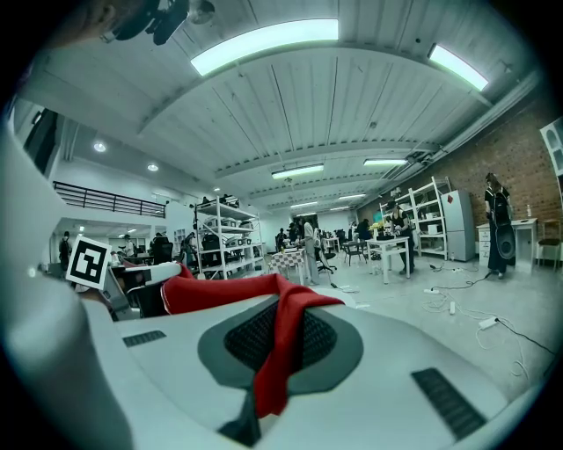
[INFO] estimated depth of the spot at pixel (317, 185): 171.6 inches
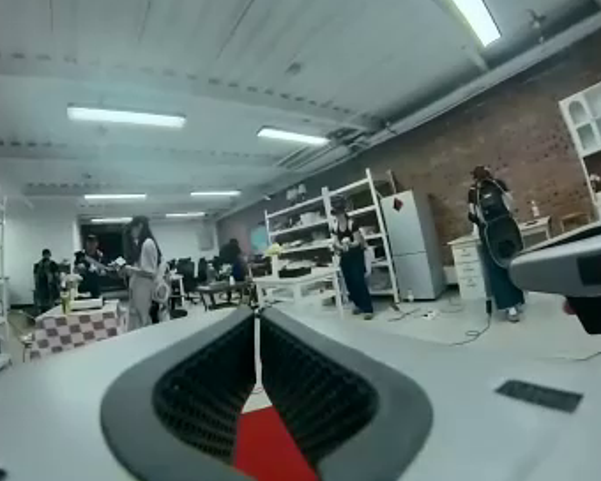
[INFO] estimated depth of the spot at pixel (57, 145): 105.5 inches
